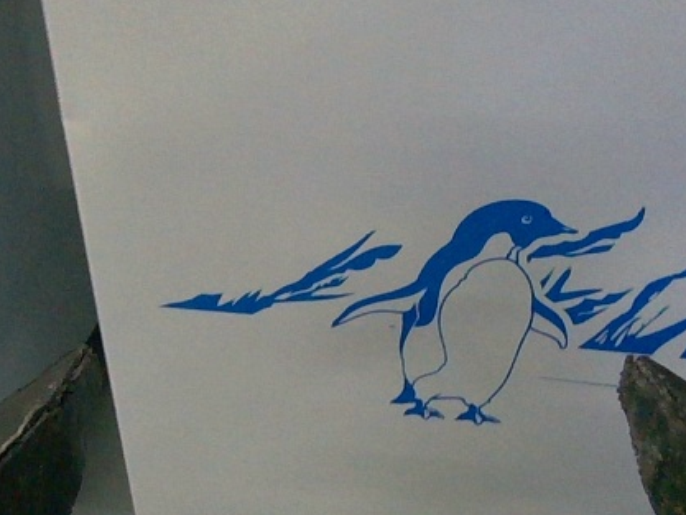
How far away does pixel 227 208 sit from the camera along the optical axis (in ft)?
0.837

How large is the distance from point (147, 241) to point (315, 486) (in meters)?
0.158

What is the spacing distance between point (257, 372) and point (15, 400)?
22.3 cm

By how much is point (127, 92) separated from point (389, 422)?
187mm

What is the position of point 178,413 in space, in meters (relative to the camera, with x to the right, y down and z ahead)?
(-0.083, 0.079, 0.328)

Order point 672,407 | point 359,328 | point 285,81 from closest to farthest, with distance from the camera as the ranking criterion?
point 672,407 → point 285,81 → point 359,328

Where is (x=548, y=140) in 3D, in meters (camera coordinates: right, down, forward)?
(0.072, -0.041, 0.234)

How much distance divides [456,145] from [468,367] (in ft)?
0.344

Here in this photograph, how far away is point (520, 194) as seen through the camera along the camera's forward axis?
0.802 ft

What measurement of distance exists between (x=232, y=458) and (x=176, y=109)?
19.0cm

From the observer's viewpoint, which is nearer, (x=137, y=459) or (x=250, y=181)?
(x=250, y=181)

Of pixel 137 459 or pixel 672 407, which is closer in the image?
pixel 672 407

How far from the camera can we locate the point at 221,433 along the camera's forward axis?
332 mm

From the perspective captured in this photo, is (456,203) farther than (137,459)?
No

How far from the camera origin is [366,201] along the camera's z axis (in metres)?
0.249

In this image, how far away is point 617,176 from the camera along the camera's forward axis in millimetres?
240

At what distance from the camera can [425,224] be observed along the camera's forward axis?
253 millimetres

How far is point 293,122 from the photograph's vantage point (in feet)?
0.767

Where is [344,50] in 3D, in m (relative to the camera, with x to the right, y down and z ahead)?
(0.000, -0.070, 0.219)

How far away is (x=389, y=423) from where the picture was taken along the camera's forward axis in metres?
0.313

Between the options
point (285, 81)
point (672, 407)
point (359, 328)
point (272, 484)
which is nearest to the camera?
point (672, 407)

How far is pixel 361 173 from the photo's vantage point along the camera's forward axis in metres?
0.243

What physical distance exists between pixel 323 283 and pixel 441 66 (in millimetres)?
100
